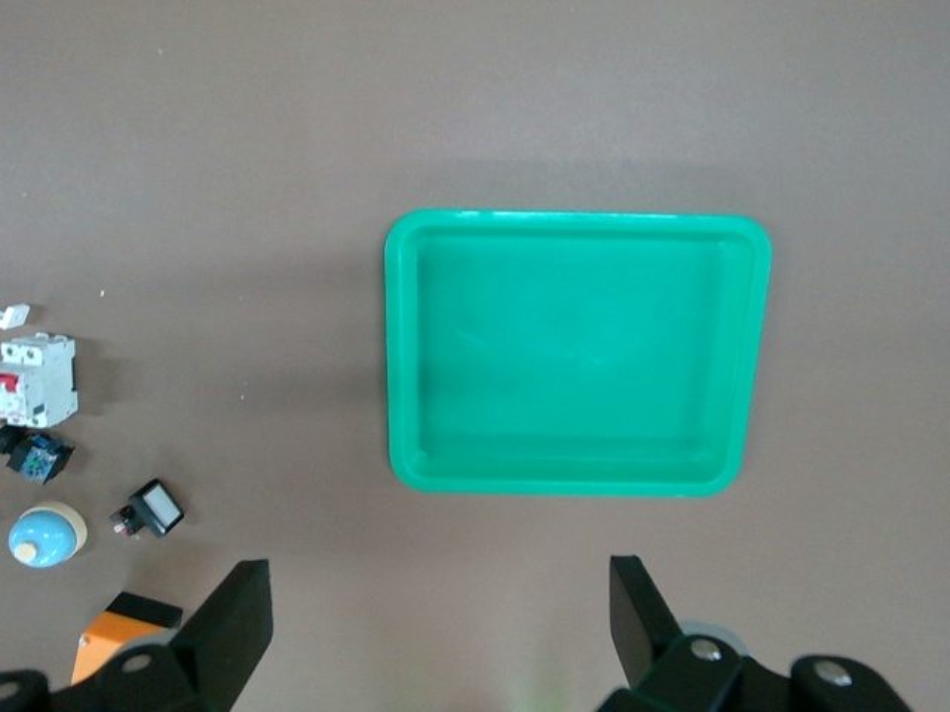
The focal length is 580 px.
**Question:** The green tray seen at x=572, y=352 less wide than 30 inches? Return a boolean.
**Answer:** true

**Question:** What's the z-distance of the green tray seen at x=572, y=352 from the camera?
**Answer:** about 21.3 inches

